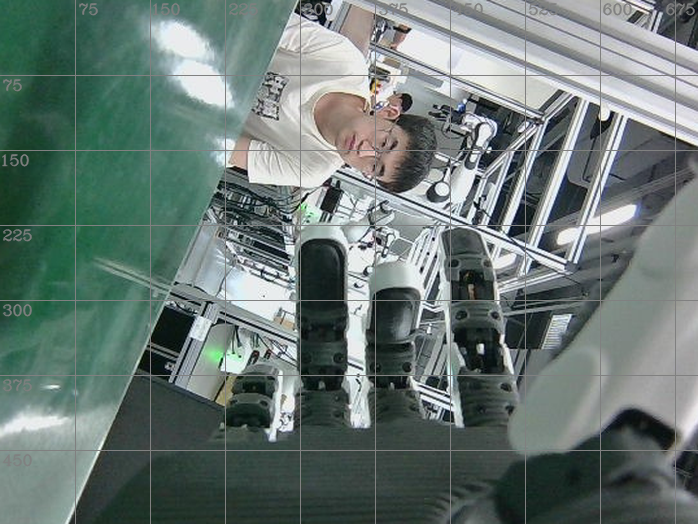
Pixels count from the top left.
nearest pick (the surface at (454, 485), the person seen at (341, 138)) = surface at (454, 485)
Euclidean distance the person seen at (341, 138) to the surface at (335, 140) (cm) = 2.9
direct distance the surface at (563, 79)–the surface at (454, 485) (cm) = 46.6
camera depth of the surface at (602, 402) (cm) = 7.3
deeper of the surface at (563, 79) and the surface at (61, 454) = surface at (563, 79)
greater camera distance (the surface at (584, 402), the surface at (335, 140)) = surface at (335, 140)
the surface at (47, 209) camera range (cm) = 10.3
